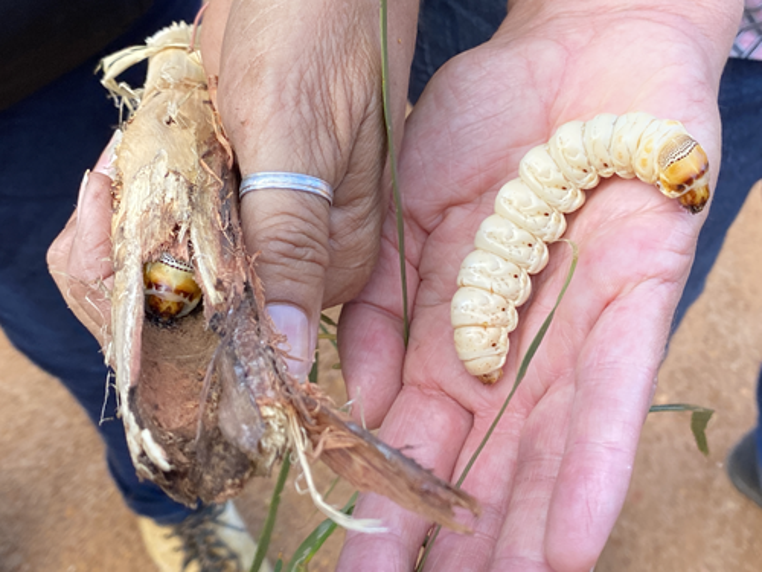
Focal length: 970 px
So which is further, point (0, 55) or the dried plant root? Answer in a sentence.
Of the pair point (0, 55) and the dried plant root, the one farther out is point (0, 55).

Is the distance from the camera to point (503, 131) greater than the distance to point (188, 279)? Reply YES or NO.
YES.

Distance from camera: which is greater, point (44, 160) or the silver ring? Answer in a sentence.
Between point (44, 160) and the silver ring, the more distant from the lens is point (44, 160).

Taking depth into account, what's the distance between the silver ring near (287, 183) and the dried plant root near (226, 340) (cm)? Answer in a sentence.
Measured in 3D, the distance from the silver ring near (287, 183) to the dried plant root near (226, 340) is 4.6 cm.

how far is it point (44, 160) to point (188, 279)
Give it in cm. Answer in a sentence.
Measured in 3D, the distance from point (44, 160) to point (188, 279) is 11.4 cm.

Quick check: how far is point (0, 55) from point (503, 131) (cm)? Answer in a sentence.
Going straight from point (0, 55) to point (503, 131) covers 13.8 cm.

